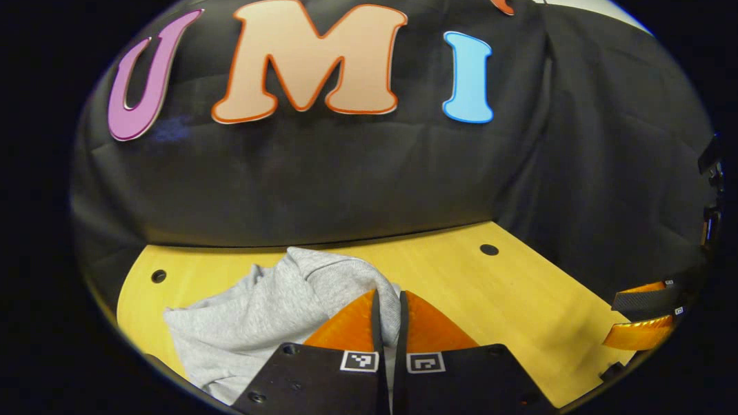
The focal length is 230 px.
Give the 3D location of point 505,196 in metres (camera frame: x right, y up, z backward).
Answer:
(0.387, 0.034, -0.543)

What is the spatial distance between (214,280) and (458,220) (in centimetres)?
60.0

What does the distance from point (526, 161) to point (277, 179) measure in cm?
63.2

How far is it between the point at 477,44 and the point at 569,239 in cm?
63.9

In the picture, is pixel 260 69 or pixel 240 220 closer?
pixel 260 69

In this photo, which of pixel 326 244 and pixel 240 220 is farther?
pixel 326 244

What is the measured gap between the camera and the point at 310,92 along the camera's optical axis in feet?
1.022

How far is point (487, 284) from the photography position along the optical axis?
1.234 feet

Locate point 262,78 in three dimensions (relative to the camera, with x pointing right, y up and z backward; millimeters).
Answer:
(-184, 234, -274)

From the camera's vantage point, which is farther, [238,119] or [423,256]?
[423,256]

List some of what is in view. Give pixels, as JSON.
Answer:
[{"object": "sweatshirt", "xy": [277, 312]}]

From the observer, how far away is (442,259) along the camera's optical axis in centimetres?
45.6

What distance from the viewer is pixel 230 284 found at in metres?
0.351

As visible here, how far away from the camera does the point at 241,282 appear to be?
0.344 meters

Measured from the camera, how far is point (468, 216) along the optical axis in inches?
21.40

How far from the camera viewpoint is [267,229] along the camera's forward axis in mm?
434

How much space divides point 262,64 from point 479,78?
0.427 m

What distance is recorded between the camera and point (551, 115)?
0.416 meters
